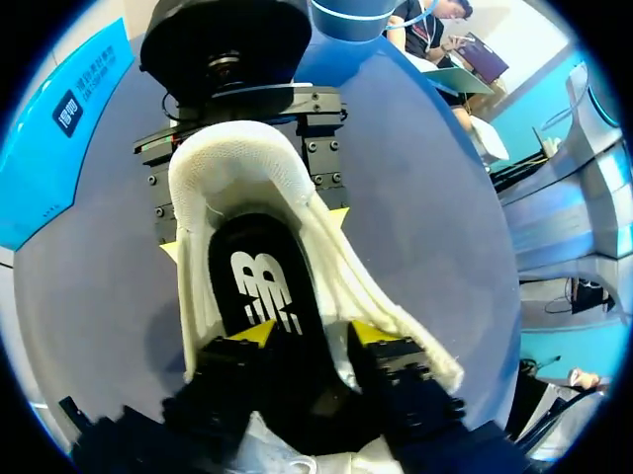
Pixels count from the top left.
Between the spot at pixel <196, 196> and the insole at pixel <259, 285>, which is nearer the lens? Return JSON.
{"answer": "spot at pixel <196, 196>"}

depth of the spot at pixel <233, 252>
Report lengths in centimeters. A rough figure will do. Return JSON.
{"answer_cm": 11}

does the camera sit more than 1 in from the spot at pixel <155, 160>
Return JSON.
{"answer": true}

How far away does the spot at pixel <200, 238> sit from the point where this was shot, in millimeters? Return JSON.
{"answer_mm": 78}

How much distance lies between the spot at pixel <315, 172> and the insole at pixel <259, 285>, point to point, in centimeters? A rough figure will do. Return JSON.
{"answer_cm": 7}

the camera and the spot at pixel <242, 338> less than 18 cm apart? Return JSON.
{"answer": true}

